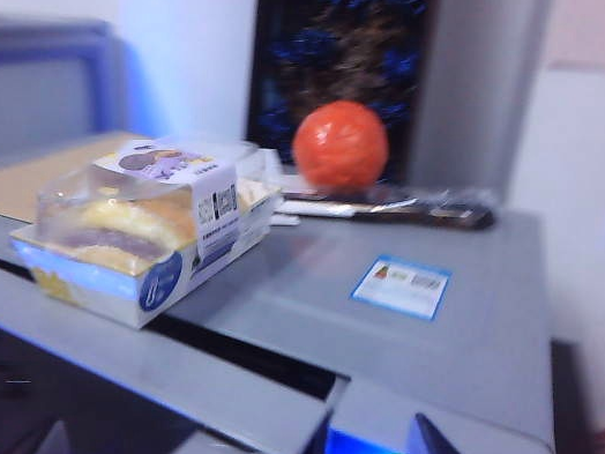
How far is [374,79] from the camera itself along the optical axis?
0.652 metres

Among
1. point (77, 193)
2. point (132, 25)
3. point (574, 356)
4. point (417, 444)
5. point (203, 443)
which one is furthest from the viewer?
point (132, 25)

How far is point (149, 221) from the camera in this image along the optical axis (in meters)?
0.244

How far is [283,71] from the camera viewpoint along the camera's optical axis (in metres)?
0.672

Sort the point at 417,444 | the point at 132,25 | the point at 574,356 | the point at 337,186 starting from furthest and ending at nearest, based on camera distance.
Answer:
the point at 132,25
the point at 574,356
the point at 337,186
the point at 417,444

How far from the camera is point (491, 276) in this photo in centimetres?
32.4

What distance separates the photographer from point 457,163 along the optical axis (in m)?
0.765

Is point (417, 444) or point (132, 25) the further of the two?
point (132, 25)

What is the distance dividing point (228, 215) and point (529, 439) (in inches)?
6.55

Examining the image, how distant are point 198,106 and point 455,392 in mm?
725

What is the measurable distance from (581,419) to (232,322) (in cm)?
37.8

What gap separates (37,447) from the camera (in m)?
0.082

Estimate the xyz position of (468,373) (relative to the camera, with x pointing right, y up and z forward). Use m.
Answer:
(0.072, -0.064, 0.233)

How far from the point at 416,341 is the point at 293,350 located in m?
0.060

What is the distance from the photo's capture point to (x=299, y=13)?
0.661 meters

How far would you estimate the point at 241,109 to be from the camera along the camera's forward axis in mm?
832

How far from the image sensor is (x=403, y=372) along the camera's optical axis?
9.03 inches

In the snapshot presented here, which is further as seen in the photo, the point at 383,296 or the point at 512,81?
the point at 512,81

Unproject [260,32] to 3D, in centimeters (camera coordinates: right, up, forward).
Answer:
(-5.3, 24.2, 65.0)

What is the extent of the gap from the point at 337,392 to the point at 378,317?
0.203 feet

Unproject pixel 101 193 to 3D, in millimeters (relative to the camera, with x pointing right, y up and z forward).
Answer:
(-101, 17, 260)

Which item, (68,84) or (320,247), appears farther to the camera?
(68,84)

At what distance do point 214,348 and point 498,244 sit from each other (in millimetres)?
227
